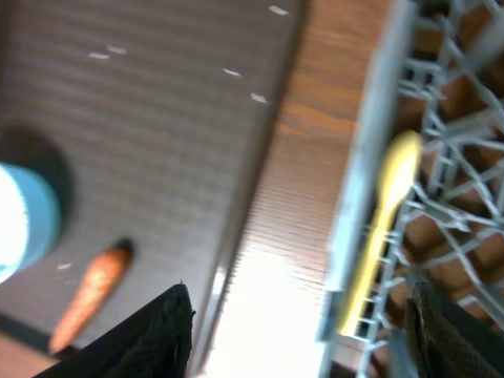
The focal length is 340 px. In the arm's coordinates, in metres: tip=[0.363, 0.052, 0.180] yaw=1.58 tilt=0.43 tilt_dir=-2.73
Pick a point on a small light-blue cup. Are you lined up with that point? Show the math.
Small light-blue cup: at (11, 214)
Going straight down, the gripper lands at: (336, 222)
Gap right in the image ≈ -0.316 m
Gap up in the image ≈ -0.002 m
Image right, in the arm's axes = (cos(yaw), sin(yaw)) = (cos(1.58), sin(1.58)) = (-0.009, 1.000)
Image up, in the arm's axes = (-sin(yaw), cos(yaw)) = (-1.000, -0.009)
Move = gap right × image right + gap up × image up = -0.316 × (-0.009, 1.000) + (-0.002) × (-1.000, -0.009) = (0.005, -0.316) m
Goal = tip + move = (0.363, 0.052) + (0.005, -0.316) = (0.368, -0.264) m
Length of the move = √(0.005² + (-0.316)²) = 0.316 m
Lined up (within 0.02 m)? 0.316 ≥ 0.02, so no
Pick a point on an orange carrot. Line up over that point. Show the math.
Orange carrot: at (106, 268)
Going straight down, the gripper lands at: (336, 222)
Gap right in the image ≈ -0.200 m
Gap up in the image ≈ -0.045 m
Image right, in the arm's axes = (cos(yaw), sin(yaw)) = (cos(1.58), sin(1.58)) = (-0.009, 1.000)
Image up, in the arm's axes = (-sin(yaw), cos(yaw)) = (-1.000, -0.009)
Move = gap right × image right + gap up × image up = -0.200 × (-0.009, 1.000) + (-0.045) × (-1.000, -0.009) = (0.047, -0.200) m
Goal = tip + move = (0.363, 0.052) + (0.047, -0.200) = (0.410, -0.148) m
Length of the move = √(0.047² + (-0.200)²) = 0.205 m
Already lined up (within 0.02 m)? 0.205 ≥ 0.02, so no
